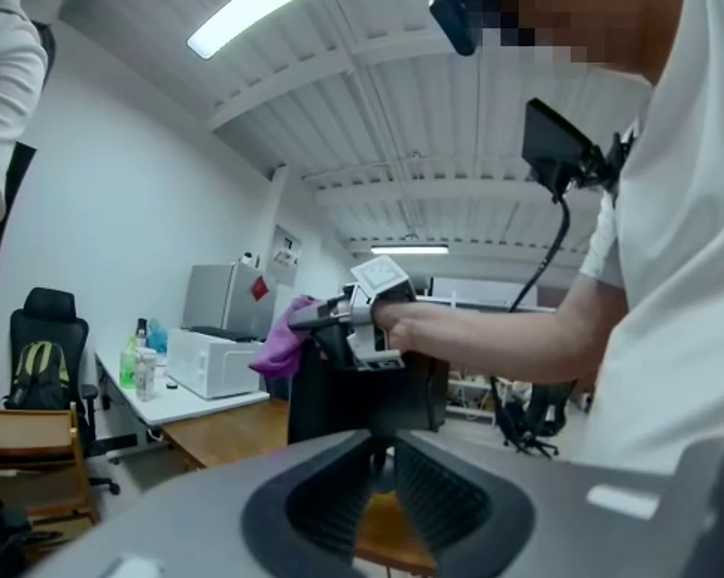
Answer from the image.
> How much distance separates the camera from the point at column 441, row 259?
Approx. 3.75 metres
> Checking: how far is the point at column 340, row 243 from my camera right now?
Approx. 3.81 metres
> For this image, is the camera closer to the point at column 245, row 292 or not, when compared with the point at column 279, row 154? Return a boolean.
True
